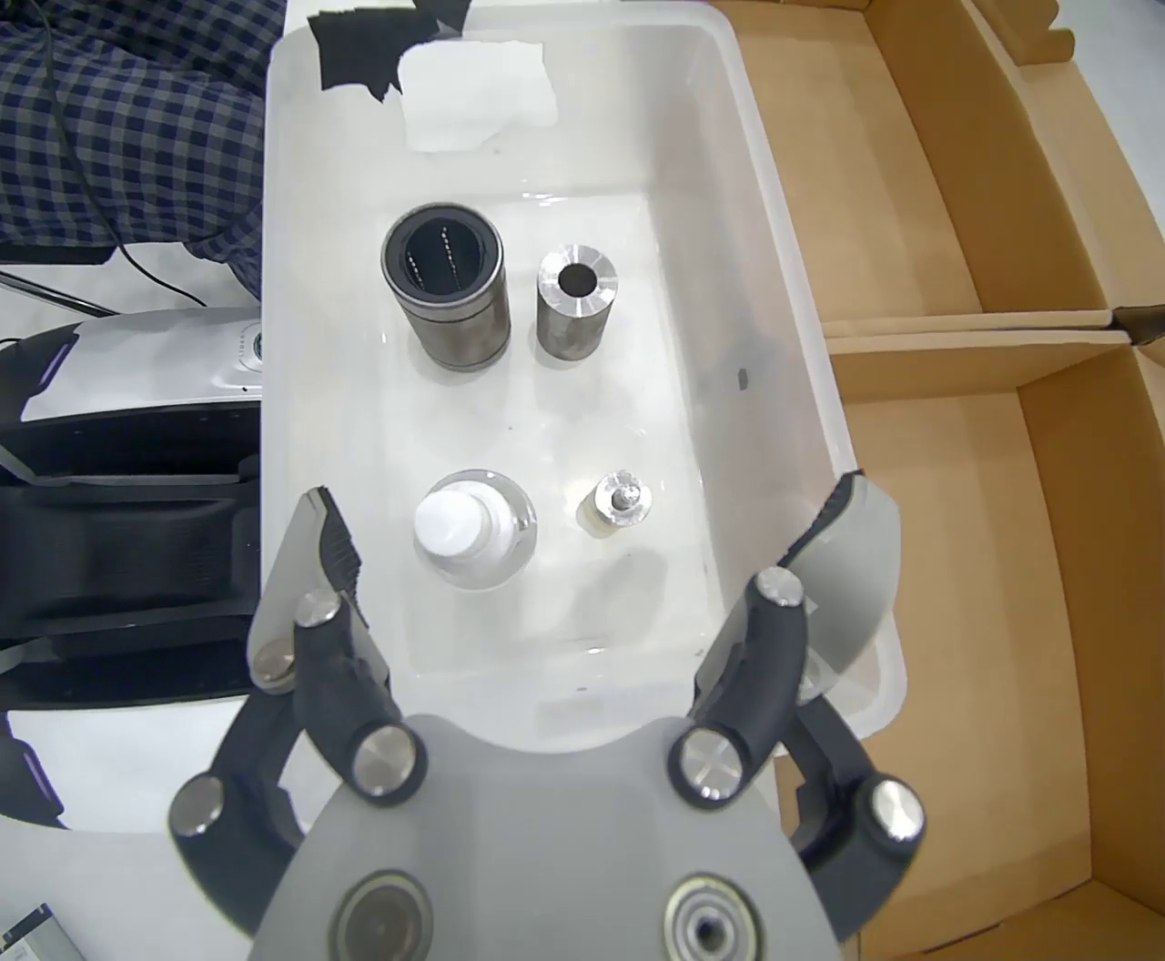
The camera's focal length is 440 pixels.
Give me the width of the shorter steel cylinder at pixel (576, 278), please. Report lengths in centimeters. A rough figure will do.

Maybe 3 centimeters.

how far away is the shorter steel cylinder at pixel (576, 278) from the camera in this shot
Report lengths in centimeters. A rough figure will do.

About 21 centimeters.

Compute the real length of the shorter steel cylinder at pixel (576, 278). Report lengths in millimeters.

Estimated 59 millimeters.

